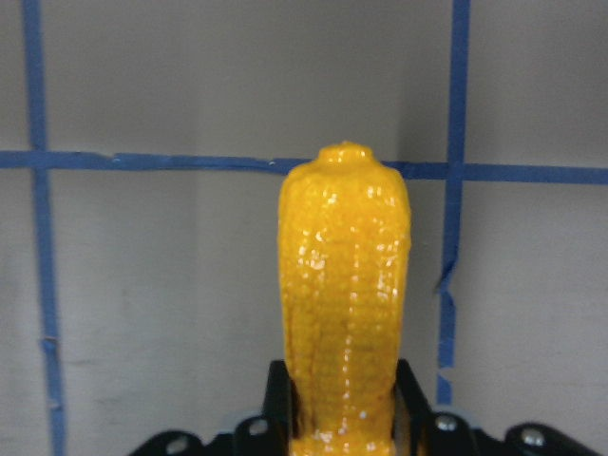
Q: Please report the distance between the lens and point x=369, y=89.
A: It's roughly 9.5 in from the lens.
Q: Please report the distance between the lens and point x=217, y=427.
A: It's roughly 10.4 in from the lens.
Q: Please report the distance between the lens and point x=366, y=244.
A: It's roughly 5.5 in from the lens.
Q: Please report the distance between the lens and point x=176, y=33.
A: It's roughly 9.3 in from the lens.
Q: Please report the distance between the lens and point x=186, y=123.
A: It's roughly 9.5 in from the lens.
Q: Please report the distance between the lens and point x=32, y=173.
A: It's roughly 9.6 in from the lens.
